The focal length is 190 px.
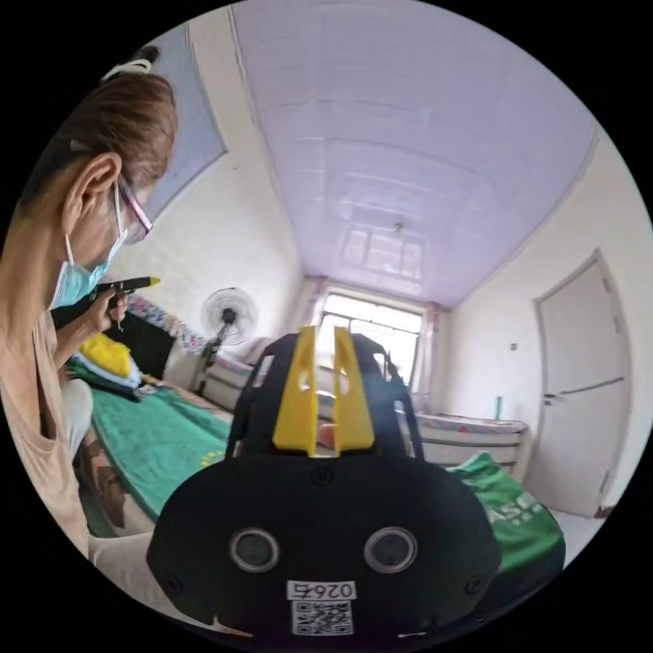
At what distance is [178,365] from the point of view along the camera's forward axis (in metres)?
2.01

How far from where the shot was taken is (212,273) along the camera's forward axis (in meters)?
2.45

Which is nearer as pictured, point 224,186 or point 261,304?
point 224,186

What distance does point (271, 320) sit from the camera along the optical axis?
4.57 metres

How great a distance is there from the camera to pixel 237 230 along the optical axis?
2.67 m

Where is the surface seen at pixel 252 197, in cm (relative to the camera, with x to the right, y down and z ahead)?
(-133.4, -231.1, 271.7)

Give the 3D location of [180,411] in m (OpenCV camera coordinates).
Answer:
(-1.242, 0.668, 1.247)

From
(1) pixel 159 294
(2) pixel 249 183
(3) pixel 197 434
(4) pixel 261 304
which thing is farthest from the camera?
(4) pixel 261 304

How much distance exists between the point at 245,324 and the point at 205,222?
1.55 meters

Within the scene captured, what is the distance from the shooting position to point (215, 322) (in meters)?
2.06

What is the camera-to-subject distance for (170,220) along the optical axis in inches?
61.01

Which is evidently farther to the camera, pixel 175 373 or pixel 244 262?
pixel 244 262

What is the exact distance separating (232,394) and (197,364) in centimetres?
66.8

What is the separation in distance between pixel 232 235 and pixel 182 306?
136.4 cm

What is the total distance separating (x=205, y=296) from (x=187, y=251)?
27.83 inches

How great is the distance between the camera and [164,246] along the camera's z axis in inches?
62.67

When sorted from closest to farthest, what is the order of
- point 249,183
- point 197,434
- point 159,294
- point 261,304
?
point 197,434 → point 159,294 → point 249,183 → point 261,304

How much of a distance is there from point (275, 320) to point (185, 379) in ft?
9.41

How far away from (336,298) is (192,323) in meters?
4.62

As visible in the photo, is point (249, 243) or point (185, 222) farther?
point (249, 243)

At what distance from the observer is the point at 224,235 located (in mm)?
2462

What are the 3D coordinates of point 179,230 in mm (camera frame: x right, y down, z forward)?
(-1805, -1206, 1718)

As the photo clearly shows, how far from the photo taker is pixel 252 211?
2.85 meters
